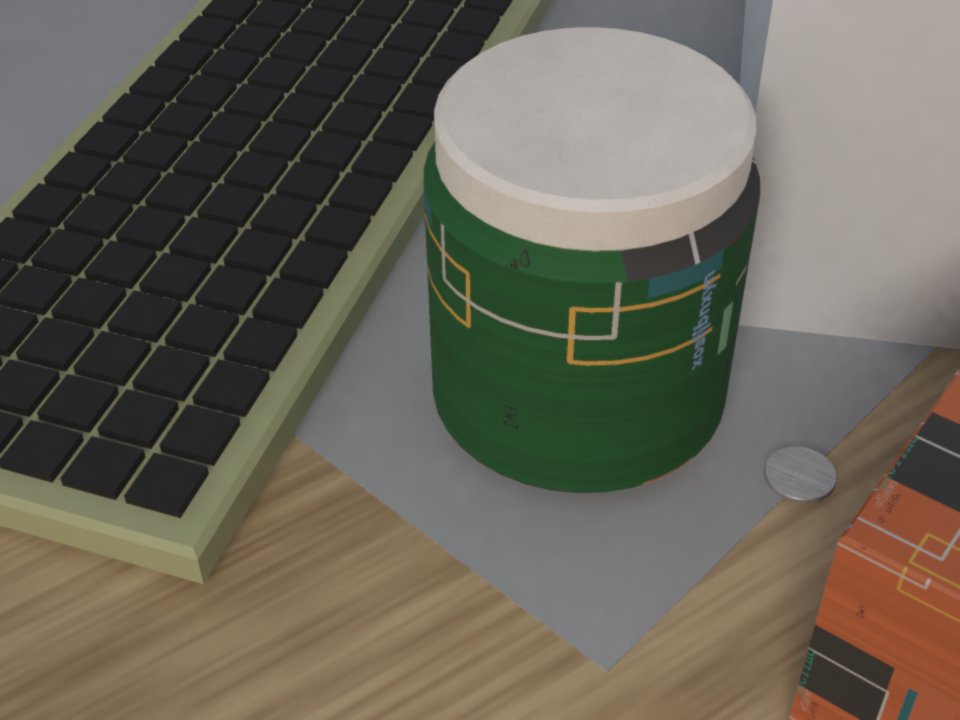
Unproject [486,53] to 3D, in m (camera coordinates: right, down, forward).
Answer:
(0.002, -0.079, 0.352)

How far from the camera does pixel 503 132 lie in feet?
1.070

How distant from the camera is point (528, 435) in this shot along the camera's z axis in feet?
1.173

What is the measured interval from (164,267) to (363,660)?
0.149 meters

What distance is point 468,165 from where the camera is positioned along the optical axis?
0.318 m

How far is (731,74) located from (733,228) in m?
0.218

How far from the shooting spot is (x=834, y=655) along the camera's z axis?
0.296 m

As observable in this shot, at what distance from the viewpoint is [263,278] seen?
41.7cm

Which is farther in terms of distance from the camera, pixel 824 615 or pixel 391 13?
pixel 391 13

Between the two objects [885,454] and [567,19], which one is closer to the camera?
[885,454]

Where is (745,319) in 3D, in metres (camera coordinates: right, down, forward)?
(0.082, -0.013, 0.424)

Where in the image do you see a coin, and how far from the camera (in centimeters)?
(800, 475), 37.8 centimeters

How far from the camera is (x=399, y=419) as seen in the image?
1.304 feet

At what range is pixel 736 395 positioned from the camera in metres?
0.403

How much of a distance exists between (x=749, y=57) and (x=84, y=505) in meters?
0.260

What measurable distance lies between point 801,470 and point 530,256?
11.2 cm

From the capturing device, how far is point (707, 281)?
1.078ft

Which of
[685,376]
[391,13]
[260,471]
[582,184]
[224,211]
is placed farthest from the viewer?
[391,13]
